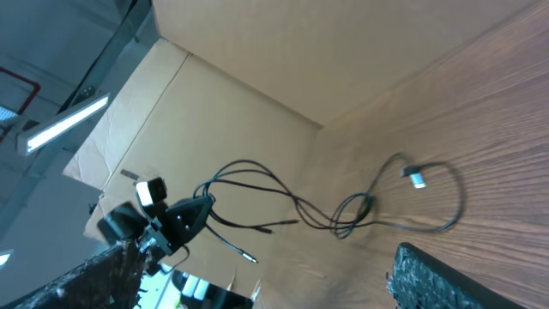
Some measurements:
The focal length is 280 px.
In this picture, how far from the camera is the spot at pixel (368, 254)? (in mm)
563 millimetres
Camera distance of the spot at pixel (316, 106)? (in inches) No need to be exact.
42 inches
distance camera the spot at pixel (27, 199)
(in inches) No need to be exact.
109 inches
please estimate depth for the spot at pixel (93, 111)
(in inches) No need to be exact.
112 inches
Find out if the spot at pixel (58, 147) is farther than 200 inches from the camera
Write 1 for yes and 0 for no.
0
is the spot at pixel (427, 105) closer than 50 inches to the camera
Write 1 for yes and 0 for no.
1
